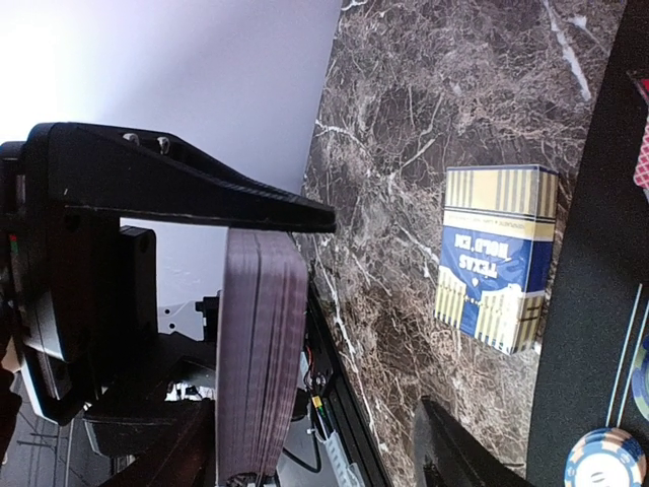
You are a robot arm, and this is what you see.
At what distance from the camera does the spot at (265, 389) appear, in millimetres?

71

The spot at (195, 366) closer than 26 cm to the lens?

yes

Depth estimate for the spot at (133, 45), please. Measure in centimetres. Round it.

38

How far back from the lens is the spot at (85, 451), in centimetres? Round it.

344

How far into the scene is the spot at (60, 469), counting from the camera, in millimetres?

2989

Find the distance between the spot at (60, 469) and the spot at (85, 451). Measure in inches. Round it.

19

